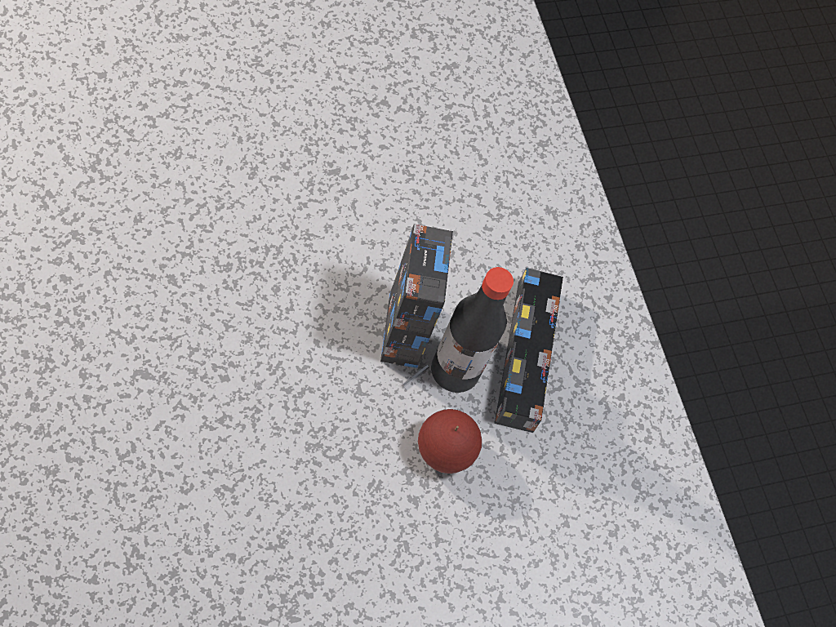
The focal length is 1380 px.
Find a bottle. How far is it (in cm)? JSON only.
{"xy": [473, 334], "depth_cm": 150.6}
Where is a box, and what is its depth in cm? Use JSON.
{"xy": [416, 295], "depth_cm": 148.6}
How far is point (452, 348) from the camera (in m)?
1.551
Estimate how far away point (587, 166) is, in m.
1.814
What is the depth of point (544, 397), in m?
1.607
